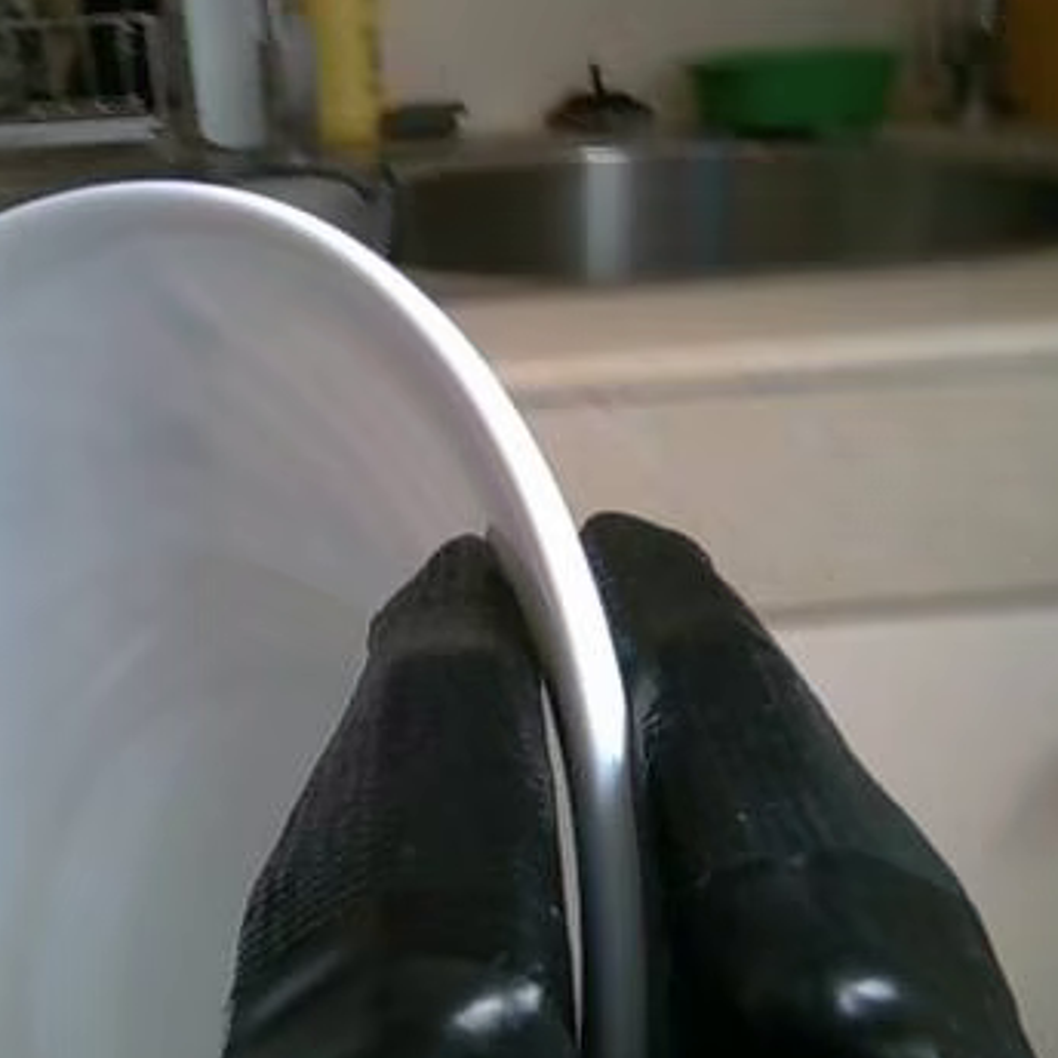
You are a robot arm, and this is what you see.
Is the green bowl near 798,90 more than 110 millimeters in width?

no

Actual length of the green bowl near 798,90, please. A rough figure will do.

roughly 123 millimeters

